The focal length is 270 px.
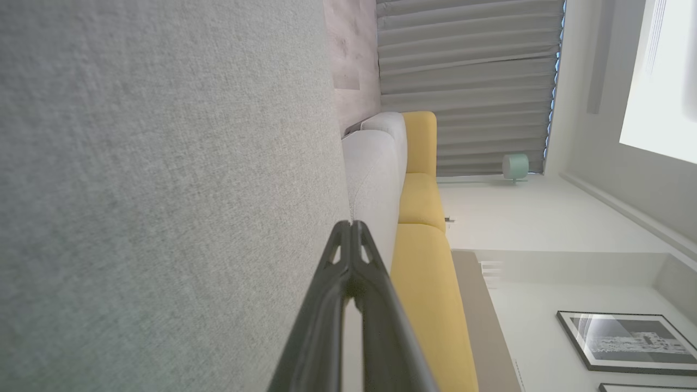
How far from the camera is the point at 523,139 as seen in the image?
10.889 feet

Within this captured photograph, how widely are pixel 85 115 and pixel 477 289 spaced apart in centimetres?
177.6

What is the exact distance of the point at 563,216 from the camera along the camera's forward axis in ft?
7.466

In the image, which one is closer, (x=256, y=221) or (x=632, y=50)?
(x=256, y=221)

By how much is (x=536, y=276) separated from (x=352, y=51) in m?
2.122

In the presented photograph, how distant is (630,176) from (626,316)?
59.22 inches

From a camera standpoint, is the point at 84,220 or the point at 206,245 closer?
the point at 84,220

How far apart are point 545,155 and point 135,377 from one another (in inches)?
165.48

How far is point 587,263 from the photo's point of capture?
1.788 metres

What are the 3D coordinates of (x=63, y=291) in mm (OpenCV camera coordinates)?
(-89, 26, 79)

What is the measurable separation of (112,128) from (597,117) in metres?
3.952

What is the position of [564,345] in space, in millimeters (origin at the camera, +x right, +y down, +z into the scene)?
(1187, 754, 1406)

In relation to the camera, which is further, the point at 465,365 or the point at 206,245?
the point at 465,365

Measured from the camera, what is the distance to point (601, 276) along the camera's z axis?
1792 millimetres

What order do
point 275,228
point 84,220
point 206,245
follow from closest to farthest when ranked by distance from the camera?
point 84,220 → point 206,245 → point 275,228

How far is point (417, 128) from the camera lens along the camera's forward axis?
2698 mm

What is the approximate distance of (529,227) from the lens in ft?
7.125

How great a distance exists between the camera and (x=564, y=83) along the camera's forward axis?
297.2 centimetres

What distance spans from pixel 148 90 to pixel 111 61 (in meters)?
0.015

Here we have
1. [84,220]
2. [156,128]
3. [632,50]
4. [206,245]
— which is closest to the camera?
[84,220]

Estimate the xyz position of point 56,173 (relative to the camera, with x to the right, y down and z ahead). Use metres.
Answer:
(-0.089, -0.011, 0.077)

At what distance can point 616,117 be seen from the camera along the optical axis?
8.125ft

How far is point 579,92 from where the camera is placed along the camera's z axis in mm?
2973
